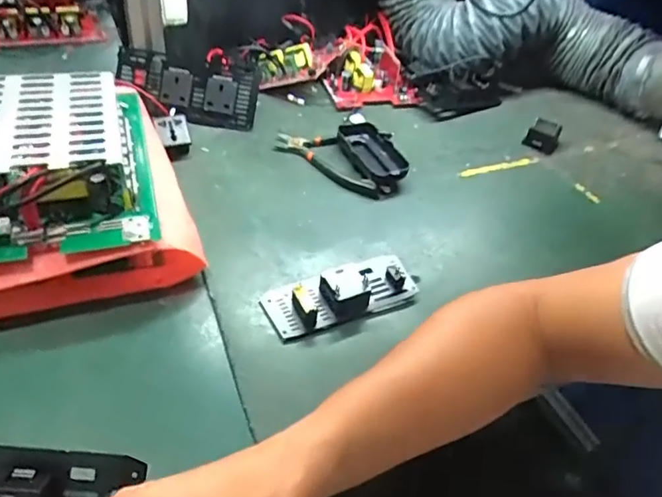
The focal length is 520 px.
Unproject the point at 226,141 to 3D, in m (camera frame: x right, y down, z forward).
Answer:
(-0.132, -0.135, 0.652)

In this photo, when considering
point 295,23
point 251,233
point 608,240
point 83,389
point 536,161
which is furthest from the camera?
point 295,23

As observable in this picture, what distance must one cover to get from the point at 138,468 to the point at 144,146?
336 mm

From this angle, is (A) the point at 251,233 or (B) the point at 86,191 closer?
(B) the point at 86,191

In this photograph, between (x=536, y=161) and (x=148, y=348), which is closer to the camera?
(x=148, y=348)

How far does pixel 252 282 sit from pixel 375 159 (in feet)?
0.77

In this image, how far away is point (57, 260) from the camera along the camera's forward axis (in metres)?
0.41

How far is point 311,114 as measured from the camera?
720 millimetres

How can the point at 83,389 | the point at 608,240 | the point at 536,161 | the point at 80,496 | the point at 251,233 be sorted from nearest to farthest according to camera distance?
the point at 80,496
the point at 83,389
the point at 251,233
the point at 608,240
the point at 536,161

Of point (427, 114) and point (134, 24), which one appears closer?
point (134, 24)

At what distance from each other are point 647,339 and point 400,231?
296mm

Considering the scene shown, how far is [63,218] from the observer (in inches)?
17.05

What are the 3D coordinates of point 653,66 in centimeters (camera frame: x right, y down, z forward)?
(43.8, -24.8, 73.4)

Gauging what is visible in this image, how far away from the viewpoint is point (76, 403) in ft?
1.31

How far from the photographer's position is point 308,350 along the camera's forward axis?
1.464 ft

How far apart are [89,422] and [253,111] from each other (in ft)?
1.39

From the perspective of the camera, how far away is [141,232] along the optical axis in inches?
17.07

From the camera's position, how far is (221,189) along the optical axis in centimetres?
58.2

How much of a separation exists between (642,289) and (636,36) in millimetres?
624

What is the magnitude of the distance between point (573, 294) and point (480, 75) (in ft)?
1.73

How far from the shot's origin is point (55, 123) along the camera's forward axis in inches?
17.41

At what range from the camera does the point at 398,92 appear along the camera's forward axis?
0.77 metres

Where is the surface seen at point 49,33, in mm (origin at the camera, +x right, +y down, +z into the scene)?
(-429, -328, 774)
